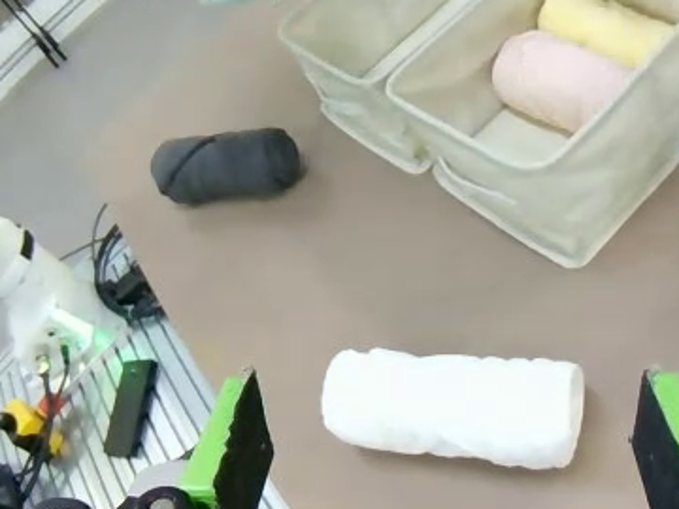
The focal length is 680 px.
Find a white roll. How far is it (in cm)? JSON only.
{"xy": [508, 413], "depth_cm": 47.6}
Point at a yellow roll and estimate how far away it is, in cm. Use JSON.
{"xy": [583, 19], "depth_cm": 69.1}
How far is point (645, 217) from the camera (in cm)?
62.0
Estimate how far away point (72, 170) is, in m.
2.777
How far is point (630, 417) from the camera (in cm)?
51.8
